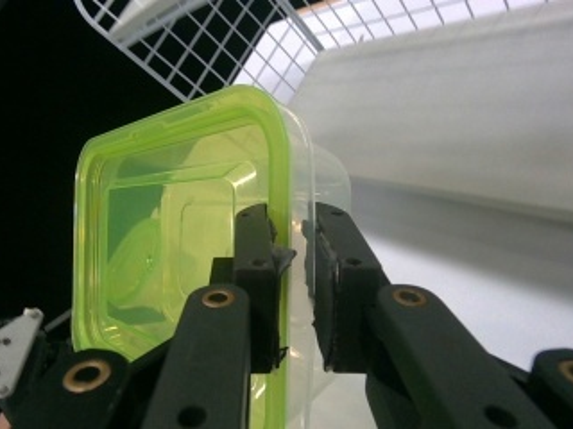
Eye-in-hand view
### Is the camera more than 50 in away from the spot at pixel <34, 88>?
nope

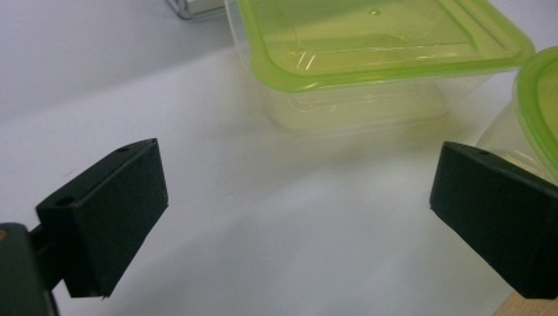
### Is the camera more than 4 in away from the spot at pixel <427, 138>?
yep

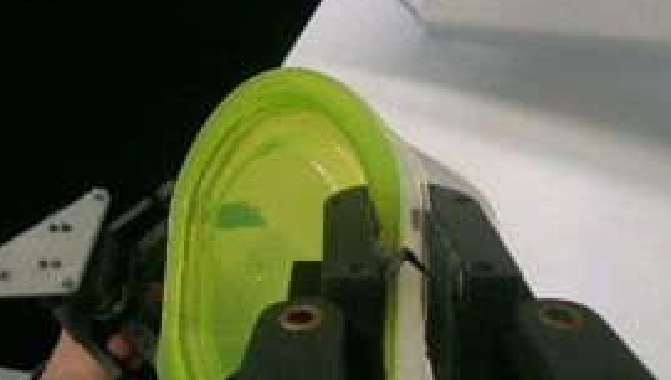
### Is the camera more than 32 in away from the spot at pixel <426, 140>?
nope

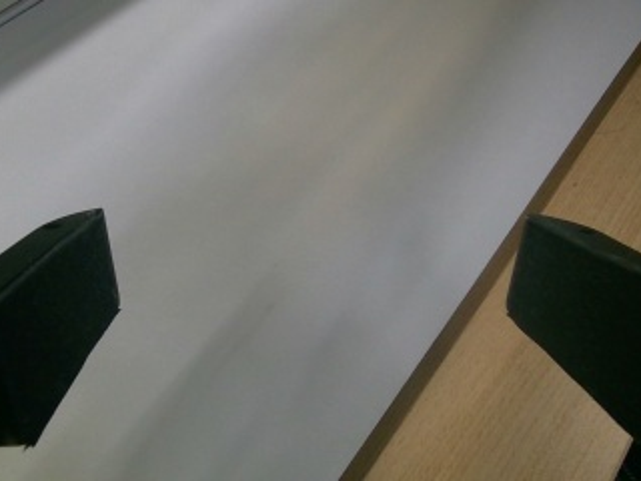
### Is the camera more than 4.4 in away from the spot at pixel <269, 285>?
yep

